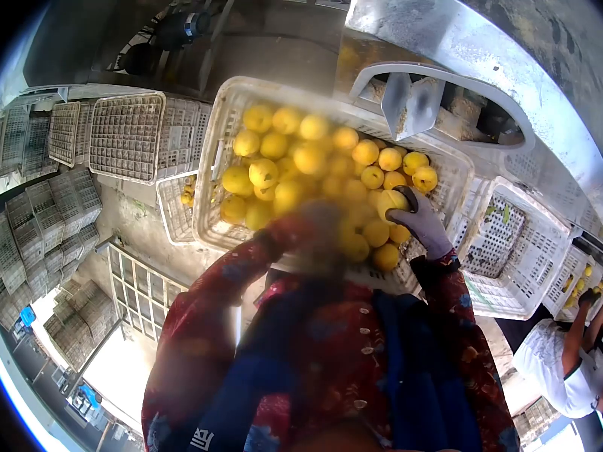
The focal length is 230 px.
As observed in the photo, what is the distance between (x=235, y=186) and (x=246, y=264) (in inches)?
9.09

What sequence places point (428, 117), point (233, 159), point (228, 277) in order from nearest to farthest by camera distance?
point (428, 117) < point (228, 277) < point (233, 159)

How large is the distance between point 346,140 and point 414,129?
27.0cm

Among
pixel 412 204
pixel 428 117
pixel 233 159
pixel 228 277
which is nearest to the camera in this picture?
pixel 428 117

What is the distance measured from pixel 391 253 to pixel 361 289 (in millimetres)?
205

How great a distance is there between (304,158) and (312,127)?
0.257ft

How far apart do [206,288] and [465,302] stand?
0.425m

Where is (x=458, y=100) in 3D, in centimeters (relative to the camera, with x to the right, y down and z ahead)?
(24.2, -19.9, 26.1)

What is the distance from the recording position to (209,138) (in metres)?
0.397

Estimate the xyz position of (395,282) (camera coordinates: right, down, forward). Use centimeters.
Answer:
(23.3, 14.0, 53.1)

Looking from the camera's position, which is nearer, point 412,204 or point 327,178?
point 412,204

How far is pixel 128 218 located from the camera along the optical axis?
1.739 m

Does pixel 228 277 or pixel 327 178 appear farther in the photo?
pixel 327 178

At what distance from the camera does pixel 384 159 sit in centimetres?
55.1

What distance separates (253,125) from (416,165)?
41.2 centimetres

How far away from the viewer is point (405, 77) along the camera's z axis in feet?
0.836

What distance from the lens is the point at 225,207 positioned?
55.0cm

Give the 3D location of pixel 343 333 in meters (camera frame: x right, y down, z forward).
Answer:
(0.047, 0.126, 0.247)

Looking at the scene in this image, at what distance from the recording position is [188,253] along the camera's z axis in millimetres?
1778

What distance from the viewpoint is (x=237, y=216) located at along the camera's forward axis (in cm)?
57.8

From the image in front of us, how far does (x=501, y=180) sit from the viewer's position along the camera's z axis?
365mm

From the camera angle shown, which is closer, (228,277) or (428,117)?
(428,117)

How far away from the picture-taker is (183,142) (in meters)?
0.872
